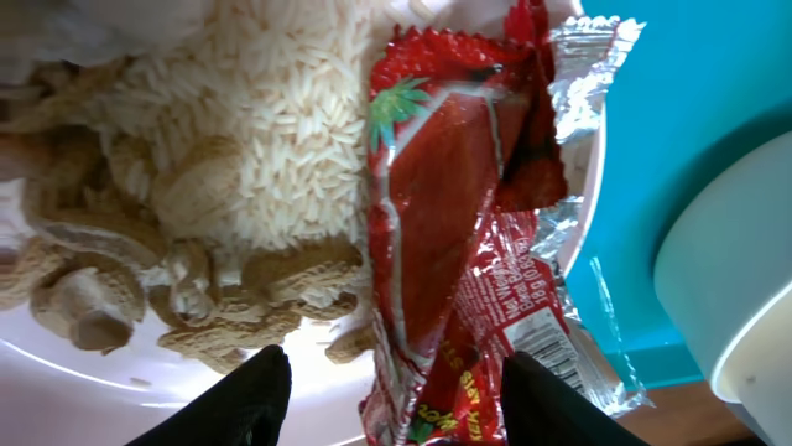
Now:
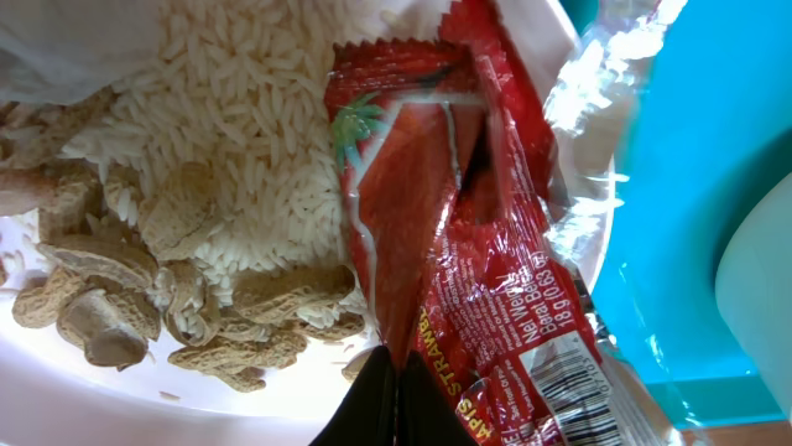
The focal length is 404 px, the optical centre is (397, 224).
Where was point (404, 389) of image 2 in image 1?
on the gripper
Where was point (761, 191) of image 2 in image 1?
[697, 188]
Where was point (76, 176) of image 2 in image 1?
[75, 145]
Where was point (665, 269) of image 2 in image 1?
[617, 254]
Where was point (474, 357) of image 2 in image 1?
[471, 333]
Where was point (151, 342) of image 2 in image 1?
[136, 324]
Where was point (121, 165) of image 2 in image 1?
[130, 135]
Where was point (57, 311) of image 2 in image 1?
[30, 292]
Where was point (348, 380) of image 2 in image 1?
[332, 360]
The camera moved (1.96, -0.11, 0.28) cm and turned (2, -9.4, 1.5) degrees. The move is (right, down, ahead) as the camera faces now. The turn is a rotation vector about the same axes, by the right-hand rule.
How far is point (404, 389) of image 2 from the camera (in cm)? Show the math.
Match in image 1: it moves with the camera, so can't triangulate
Depth by eye ≈ 7.2 cm
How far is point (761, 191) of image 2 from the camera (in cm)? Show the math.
Match in image 1: (697, 188)
Lens distortion: small
Corrected for the turn = (697, 188) rotated by (-2, 9.4, -1.5) degrees = (813, 188)
Disparity in x = 813 - 761 = 52 px
Pixels from centre = 813 - 397 = 416 px
Depth = (focal length × move right - pixels from centre × move ahead) / disparity = (404 × 1.96 - 416 × 0.28) / 52 = (791.84 - 116.48) / 52 = 675.36 / 52 = 13.0 cm
